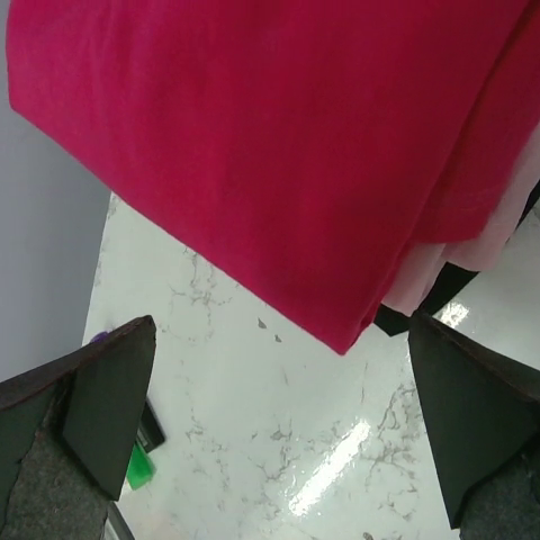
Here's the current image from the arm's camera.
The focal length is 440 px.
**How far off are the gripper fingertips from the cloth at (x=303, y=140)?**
I estimate 62 millimetres.

